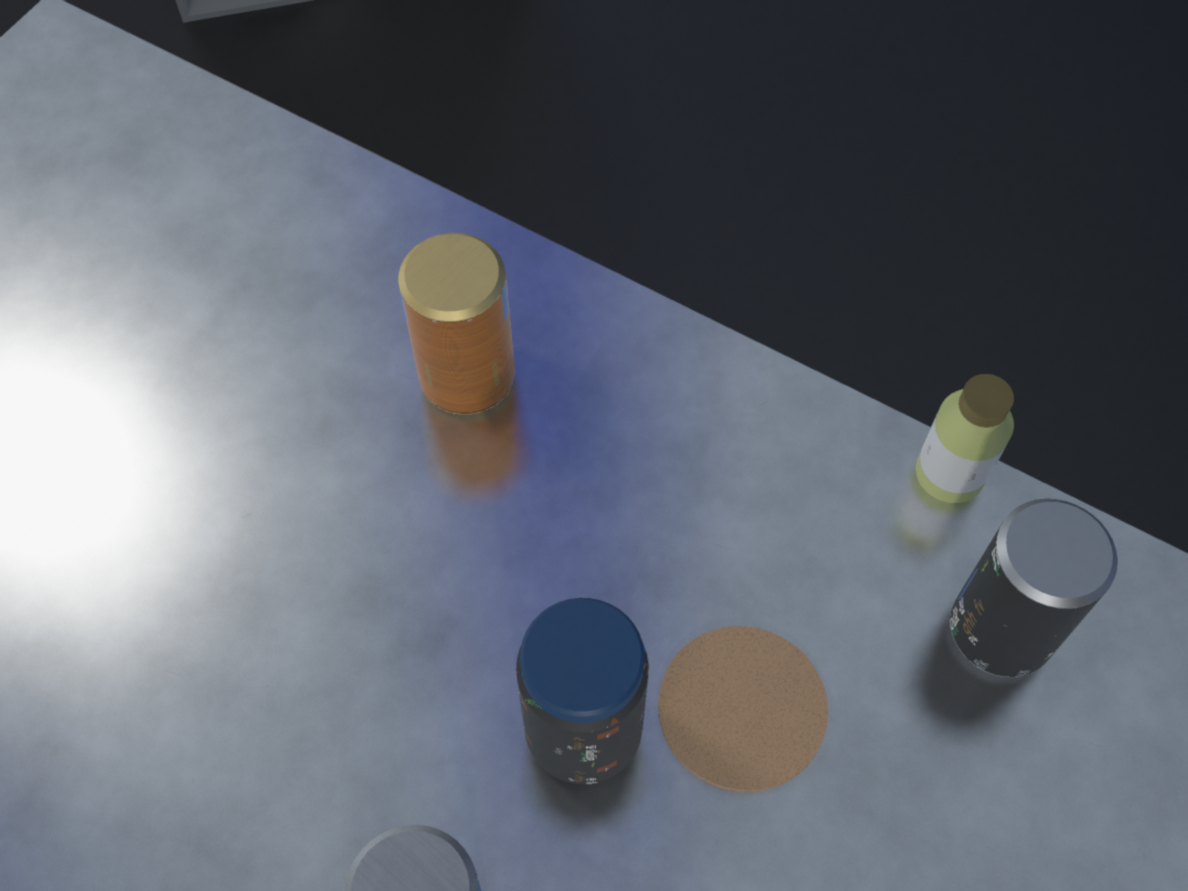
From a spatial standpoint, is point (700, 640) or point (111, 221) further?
point (111, 221)

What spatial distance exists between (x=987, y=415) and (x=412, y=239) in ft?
1.420

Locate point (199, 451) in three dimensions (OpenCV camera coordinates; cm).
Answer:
(-26.4, 0.4, 92.7)

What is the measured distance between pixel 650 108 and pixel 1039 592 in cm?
149.2

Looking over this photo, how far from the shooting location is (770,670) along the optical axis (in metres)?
0.850

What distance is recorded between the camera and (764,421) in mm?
939

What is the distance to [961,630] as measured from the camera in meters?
0.843

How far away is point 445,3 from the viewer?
87.16 inches

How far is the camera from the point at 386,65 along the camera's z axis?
84.66 inches

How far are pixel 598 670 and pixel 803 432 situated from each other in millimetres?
286

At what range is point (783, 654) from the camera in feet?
2.806

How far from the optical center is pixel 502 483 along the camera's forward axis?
36.07 inches

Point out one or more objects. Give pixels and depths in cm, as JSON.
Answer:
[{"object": "coaster", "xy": [742, 708], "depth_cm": 83.9}, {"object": "bottle", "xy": [966, 440], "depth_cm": 84.6}]

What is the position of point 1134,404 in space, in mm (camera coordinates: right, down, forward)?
(726, -55, 1861)

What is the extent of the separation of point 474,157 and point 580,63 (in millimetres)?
245

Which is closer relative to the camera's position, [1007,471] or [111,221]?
[1007,471]

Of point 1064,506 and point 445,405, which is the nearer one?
point 1064,506

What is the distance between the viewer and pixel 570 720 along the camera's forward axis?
717 millimetres
